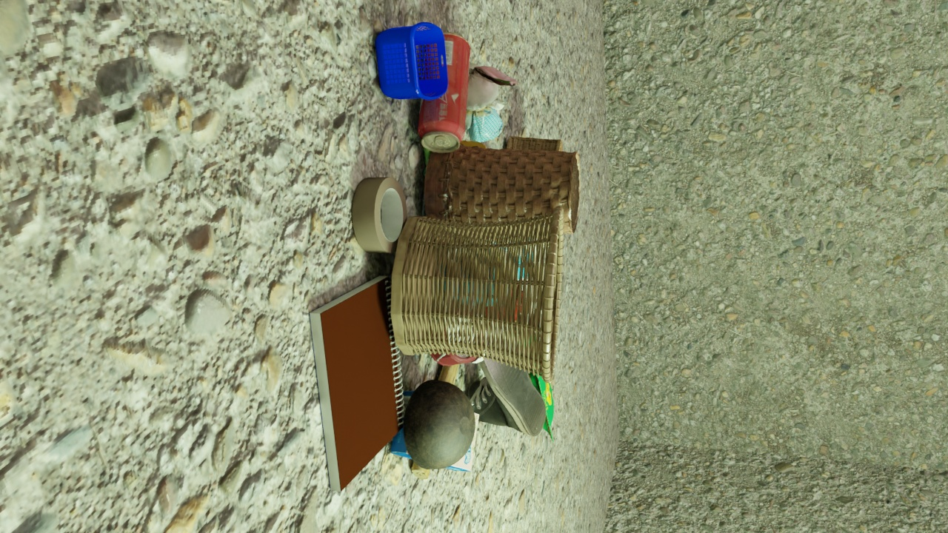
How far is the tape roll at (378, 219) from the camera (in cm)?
84.0
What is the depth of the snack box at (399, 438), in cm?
97.6
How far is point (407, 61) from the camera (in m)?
0.86
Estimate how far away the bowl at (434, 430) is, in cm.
92.4
